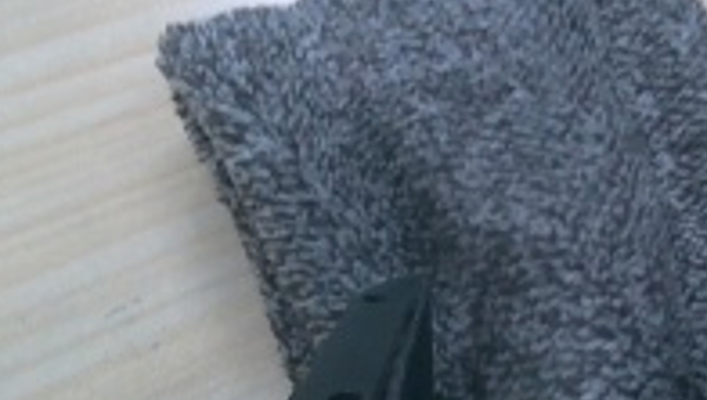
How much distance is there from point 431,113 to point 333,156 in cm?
1.7

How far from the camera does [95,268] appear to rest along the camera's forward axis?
0.539 ft

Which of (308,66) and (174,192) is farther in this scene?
(174,192)

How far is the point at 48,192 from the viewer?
0.580ft

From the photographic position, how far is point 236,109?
126 mm

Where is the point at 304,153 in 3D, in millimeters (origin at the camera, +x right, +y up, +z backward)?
(-7, 7, -122)

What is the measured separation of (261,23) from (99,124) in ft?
0.201

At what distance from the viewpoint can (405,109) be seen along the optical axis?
0.382 ft

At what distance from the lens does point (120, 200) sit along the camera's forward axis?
0.174 m

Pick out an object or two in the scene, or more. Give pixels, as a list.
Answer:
- folded grey terry cloth [506,88]

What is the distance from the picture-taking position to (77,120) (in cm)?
18.8

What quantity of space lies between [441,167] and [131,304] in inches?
3.03

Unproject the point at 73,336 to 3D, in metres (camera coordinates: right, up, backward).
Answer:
(-0.051, -0.026, -0.156)

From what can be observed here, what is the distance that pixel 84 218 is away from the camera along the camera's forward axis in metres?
0.172

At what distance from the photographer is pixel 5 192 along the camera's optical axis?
0.584 ft
